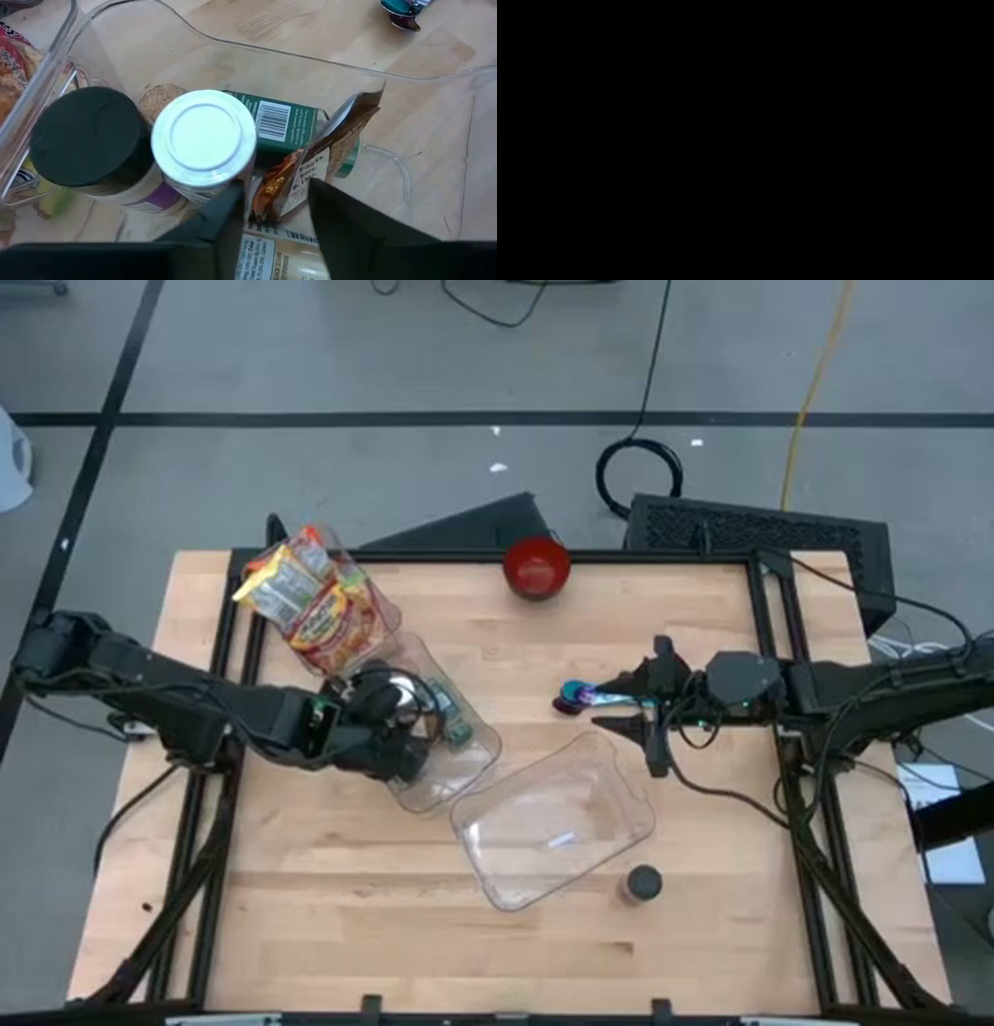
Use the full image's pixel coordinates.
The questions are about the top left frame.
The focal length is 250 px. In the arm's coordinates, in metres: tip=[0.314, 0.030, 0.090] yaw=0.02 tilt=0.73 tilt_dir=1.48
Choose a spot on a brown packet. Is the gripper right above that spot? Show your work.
Brown packet: at (310, 170)
Spot straight below the gripper: (264, 197)
Error right in the image ≈ 0.021 m
Error up in the image ≈ 0.012 m
Image right, in the arm's axes = (cos(yaw), sin(yaw)) = (cos(0.02), sin(0.02)) = (1.000, 0.020)
Image up, in the arm's axes = (-sin(yaw), cos(yaw)) = (-0.020, 1.000)
Move = error right × image right + error up × image up = 0.021 × (1.000, 0.020) + 0.012 × (-0.020, 1.000) = (0.021, 0.012) m
Goal = tip + move = (0.314, 0.030) + (0.021, 0.012) = (0.335, 0.042) m
Distance to move = √(0.021² + 0.012²) = 0.024 m
Lined up (within 0.02 m)? 0.024 ≥ 0.02, so no
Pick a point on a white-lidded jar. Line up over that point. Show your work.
White-lidded jar: at (203, 138)
Spot straight below the gripper: (264, 197)
Error right in the image ≈ -0.031 m
Error up in the image ≈ 0.020 m
Image right, in the arm's axes = (cos(yaw), sin(yaw)) = (cos(0.02), sin(0.02)) = (1.000, 0.020)
Image up, in the arm's axes = (-sin(yaw), cos(yaw)) = (-0.020, 1.000)
Move = error right × image right + error up × image up = -0.031 × (1.000, 0.020) + 0.020 × (-0.020, 1.000) = (-0.031, 0.019) m
Goal = tip + move = (0.314, 0.030) + (-0.031, 0.019) = (0.283, 0.049) m
Distance to move = √((-0.031)² + 0.019²) = 0.036 m
Lined up already (within 0.02 m)? 0.036 ≥ 0.02, so no
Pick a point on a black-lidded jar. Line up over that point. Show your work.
Black-lidded jar: at (92, 138)
Spot straight below the gripper: (264, 197)
Error right in the image ≈ -0.077 m
Error up in the image ≈ 0.018 m
Image right, in the arm's axes = (cos(yaw), sin(yaw)) = (cos(0.02), sin(0.02)) = (1.000, 0.020)
Image up, in the arm's axes = (-sin(yaw), cos(yaw)) = (-0.020, 1.000)
Move = error right × image right + error up × image up = -0.077 × (1.000, 0.020) + 0.018 × (-0.020, 1.000) = (-0.077, 0.016) m
Goal = tip + move = (0.314, 0.030) + (-0.077, 0.016) = (0.237, 0.046) m
Distance to move = √((-0.077)² + 0.016²) = 0.079 m
Lined up already (within 0.02 m)? 0.079 ≥ 0.02, so no
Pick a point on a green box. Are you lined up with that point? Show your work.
Green box: at (283, 126)
Spot straight below the gripper: (264, 197)
Error right in the image ≈ 0.019 m
Error up in the image ≈ 0.056 m
Image right, in the arm's axes = (cos(yaw), sin(yaw)) = (cos(0.02), sin(0.02)) = (1.000, 0.020)
Image up, in the arm's axes = (-sin(yaw), cos(yaw)) = (-0.020, 1.000)
Move = error right × image right + error up × image up = 0.019 × (1.000, 0.020) + 0.056 × (-0.020, 1.000) = (0.018, 0.056) m
Goal = tip + move = (0.314, 0.030) + (0.018, 0.056) = (0.332, 0.086) m
Distance to move = √(0.018² + 0.056²) = 0.059 m
Lined up (within 0.02 m)? 0.059 ≥ 0.02, so no
